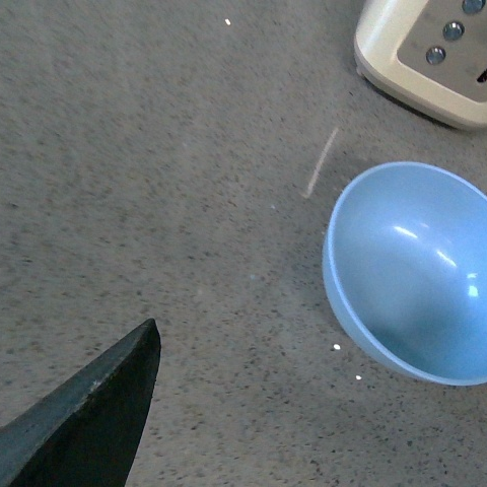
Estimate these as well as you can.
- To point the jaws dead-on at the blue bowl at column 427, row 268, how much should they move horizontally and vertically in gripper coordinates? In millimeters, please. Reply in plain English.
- To center the blue bowl at column 427, row 268 on the tool axis, the gripper moves 89 mm right and 83 mm down.
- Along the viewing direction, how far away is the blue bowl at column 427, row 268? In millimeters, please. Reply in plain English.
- The blue bowl at column 427, row 268 sits 281 mm from the camera.
